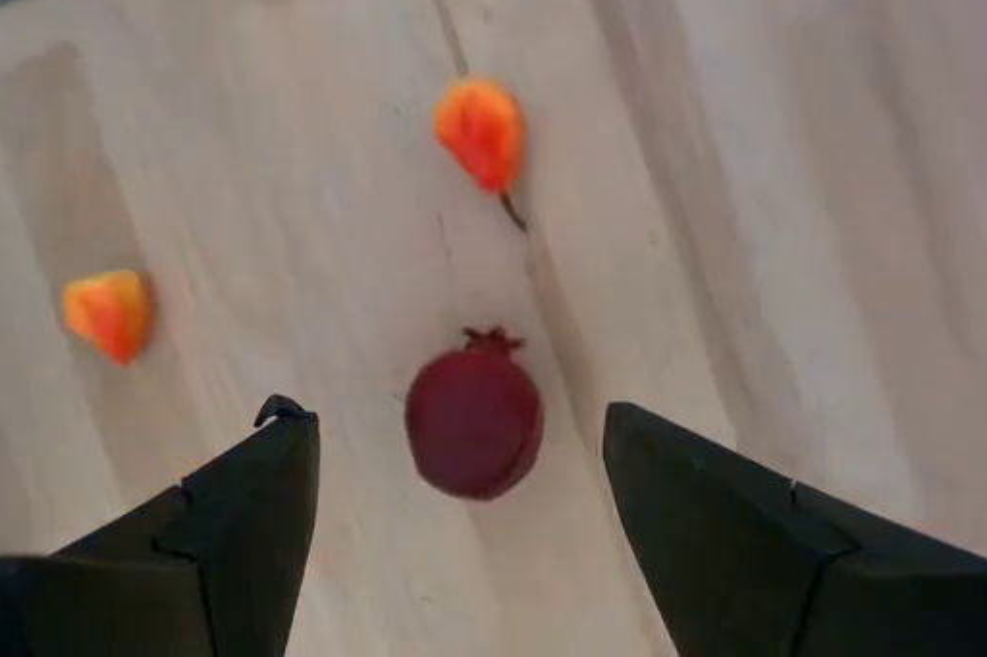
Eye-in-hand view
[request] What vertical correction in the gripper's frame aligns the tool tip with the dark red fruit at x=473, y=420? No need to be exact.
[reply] down: 0.03 metres
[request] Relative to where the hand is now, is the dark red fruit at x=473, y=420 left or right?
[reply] right
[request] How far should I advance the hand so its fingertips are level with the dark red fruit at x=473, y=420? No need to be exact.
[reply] 0.06 metres
